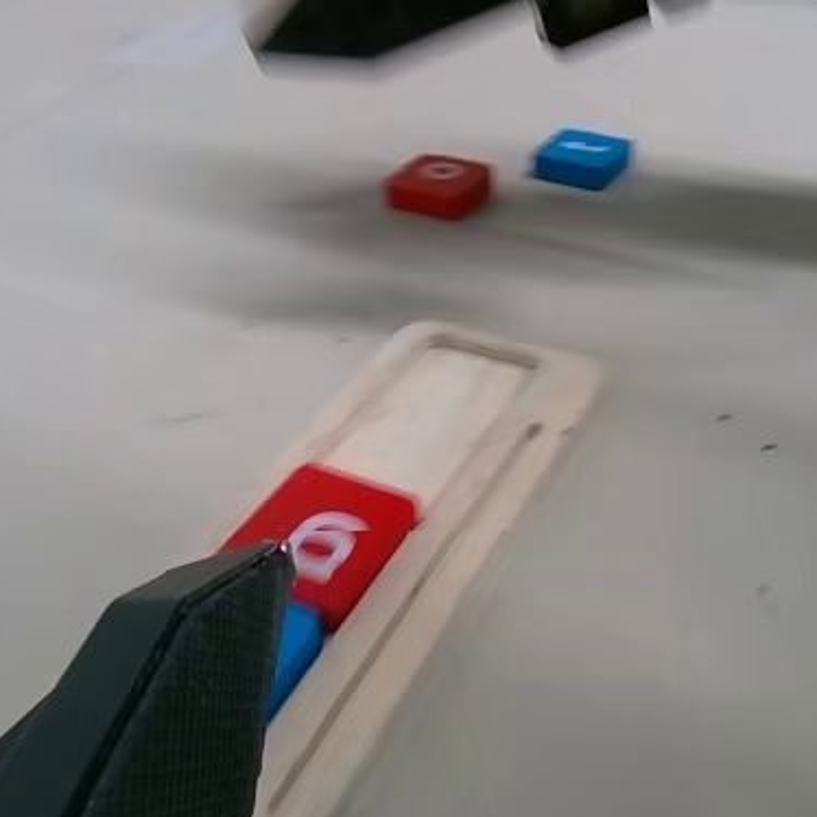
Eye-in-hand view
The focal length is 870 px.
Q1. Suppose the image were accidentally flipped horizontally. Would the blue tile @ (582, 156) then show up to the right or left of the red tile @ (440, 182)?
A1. left

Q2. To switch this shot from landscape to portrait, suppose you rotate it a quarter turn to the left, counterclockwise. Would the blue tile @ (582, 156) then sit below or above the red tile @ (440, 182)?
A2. above

